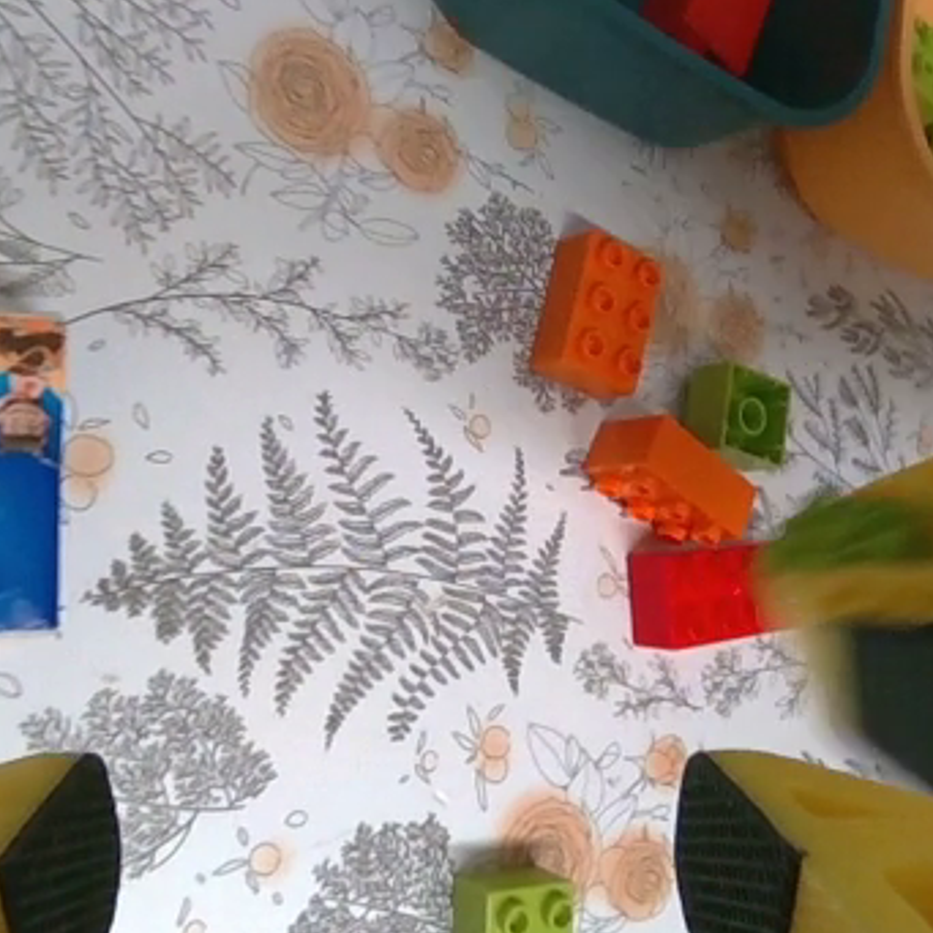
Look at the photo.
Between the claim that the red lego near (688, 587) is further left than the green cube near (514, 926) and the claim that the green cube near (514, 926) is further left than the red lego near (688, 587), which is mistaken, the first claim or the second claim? the first claim
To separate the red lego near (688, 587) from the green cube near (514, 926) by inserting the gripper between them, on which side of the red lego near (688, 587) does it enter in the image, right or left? left
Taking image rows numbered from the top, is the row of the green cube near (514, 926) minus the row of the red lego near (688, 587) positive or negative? positive
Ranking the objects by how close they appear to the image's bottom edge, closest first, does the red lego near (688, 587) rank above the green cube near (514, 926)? no
